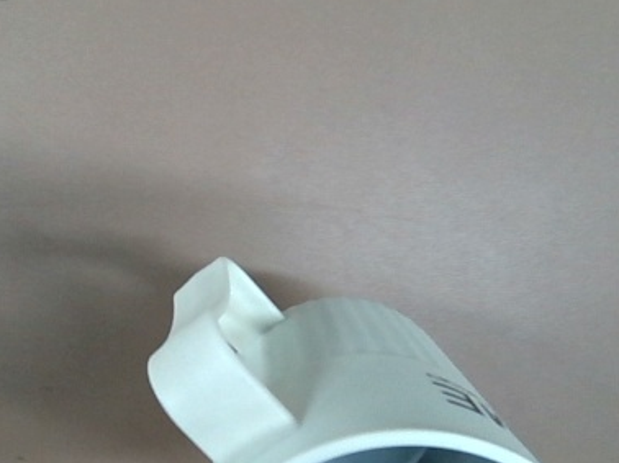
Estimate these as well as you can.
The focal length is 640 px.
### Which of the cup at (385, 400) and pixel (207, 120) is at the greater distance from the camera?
Pixel (207, 120)

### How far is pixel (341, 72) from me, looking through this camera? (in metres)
0.280m

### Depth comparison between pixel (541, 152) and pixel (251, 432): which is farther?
Pixel (541, 152)

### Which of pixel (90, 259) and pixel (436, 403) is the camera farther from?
Pixel (90, 259)

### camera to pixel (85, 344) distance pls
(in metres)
0.272m

